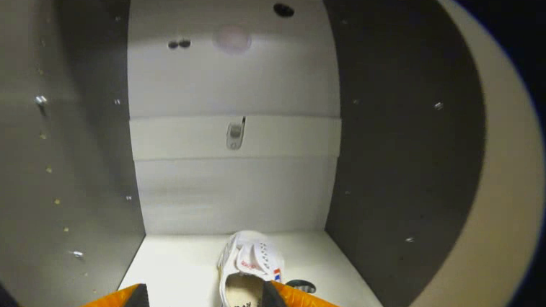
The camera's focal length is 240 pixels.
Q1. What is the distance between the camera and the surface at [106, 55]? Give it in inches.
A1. approximately 8.8 inches

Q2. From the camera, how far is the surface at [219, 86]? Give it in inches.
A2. approximately 13.3 inches

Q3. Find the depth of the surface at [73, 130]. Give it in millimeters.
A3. approximately 161 millimeters

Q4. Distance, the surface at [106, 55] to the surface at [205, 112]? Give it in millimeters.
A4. approximately 173 millimeters

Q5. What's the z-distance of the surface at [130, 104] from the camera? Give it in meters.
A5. approximately 0.310 meters

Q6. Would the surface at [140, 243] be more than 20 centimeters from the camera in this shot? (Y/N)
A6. Y

